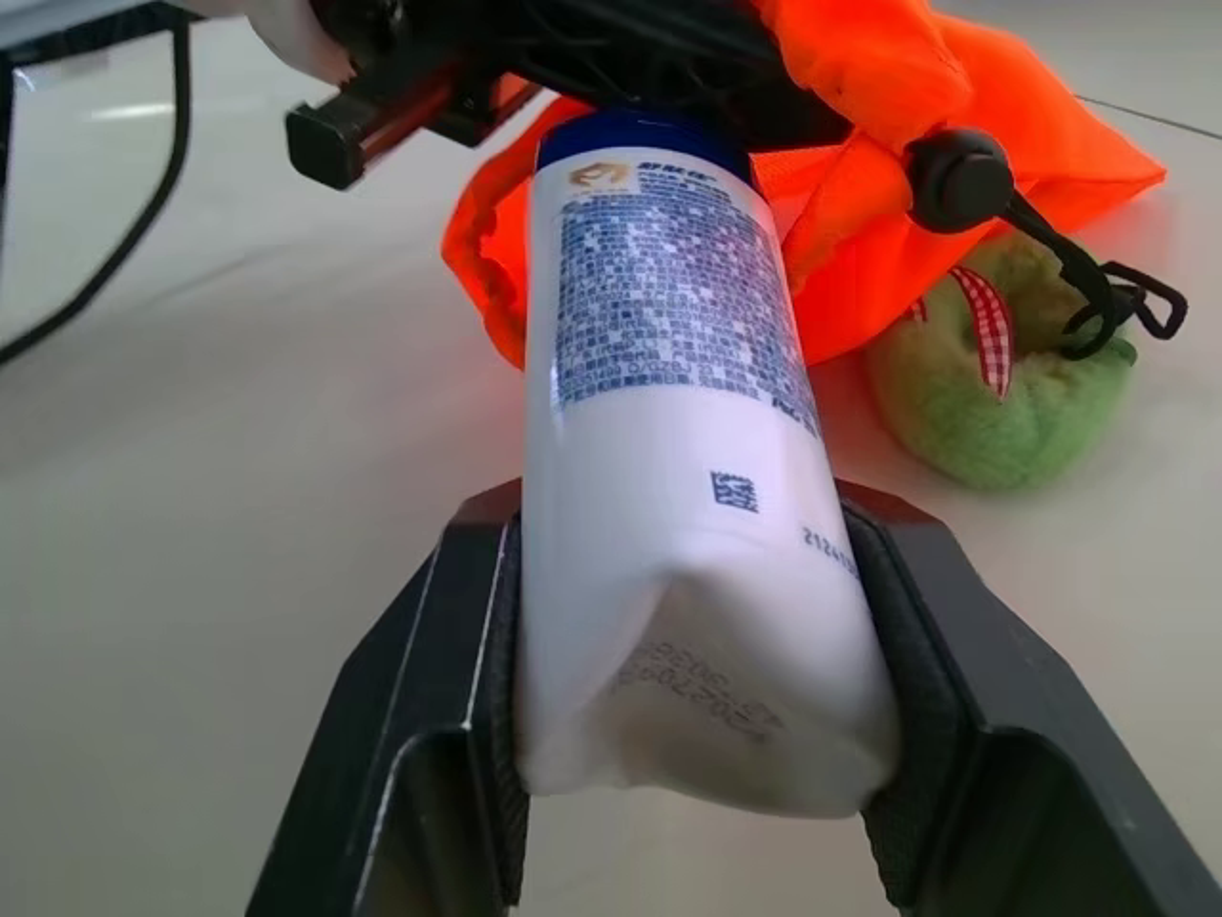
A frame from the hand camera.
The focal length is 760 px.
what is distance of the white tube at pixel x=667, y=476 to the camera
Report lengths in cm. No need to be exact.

7

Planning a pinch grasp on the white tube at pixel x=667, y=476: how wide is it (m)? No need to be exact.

0.03

